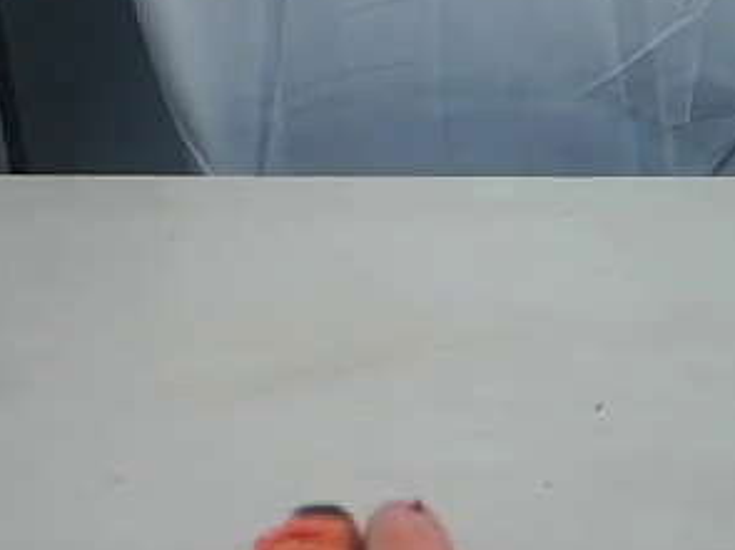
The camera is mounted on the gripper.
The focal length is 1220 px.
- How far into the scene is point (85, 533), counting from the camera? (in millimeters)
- From where the picture was taken, point (85, 533) is about 432 mm away.
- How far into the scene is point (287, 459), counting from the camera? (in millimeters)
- From where the picture was taken, point (287, 459) is about 468 mm away.
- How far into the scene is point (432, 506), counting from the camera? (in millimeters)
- From where the picture was taken, point (432, 506) is about 441 mm away.
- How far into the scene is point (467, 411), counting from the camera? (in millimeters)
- From where the picture was taken, point (467, 411) is about 494 mm away.
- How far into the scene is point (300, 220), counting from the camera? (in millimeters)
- From where the picture was taken, point (300, 220) is about 660 mm away.
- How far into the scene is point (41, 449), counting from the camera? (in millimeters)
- From where the picture was taken, point (41, 449) is about 478 mm away.
